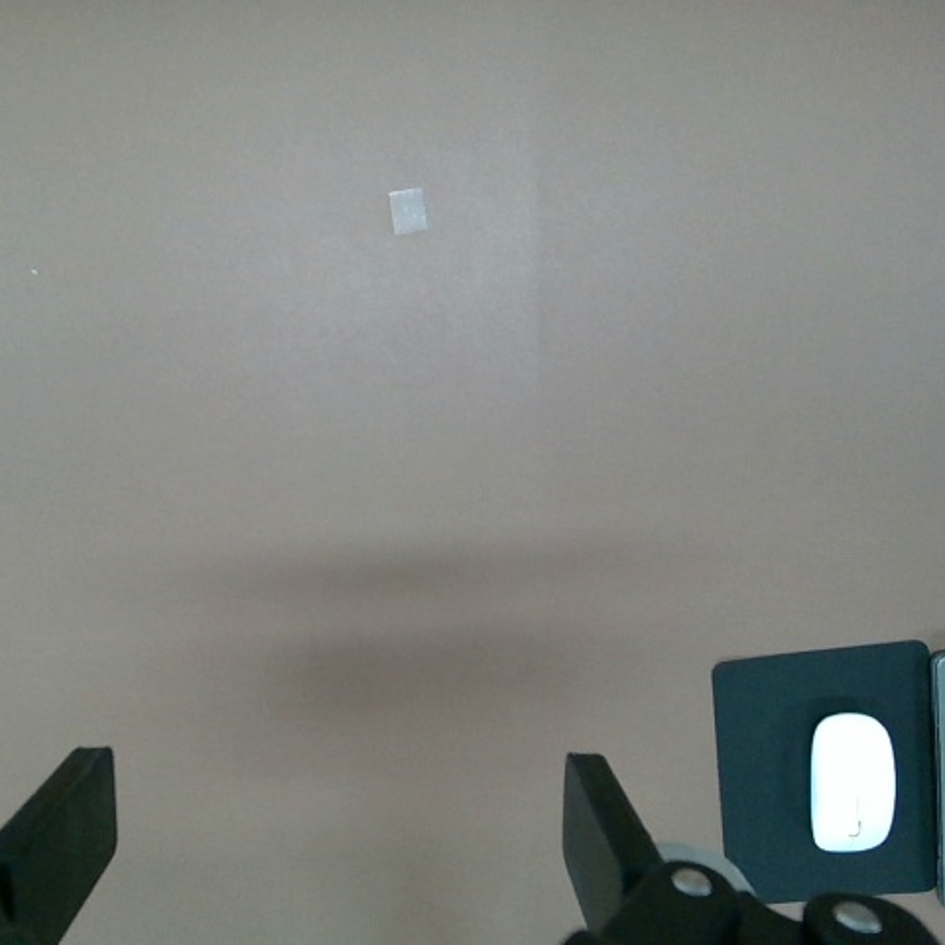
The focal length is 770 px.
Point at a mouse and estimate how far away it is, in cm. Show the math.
Location: (857, 782)
Edge pixels: (812, 782), (894, 782)
Apparent size = 894 − 812 = 82 px
Physical size ≈ 6.1 cm
Depth = focal length × physical size ÷ apparent size = 770 × 6.1 ÷ 82 = 57.3 cm
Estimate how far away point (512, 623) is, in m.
0.58
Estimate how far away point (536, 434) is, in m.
0.56
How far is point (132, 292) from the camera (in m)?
0.56
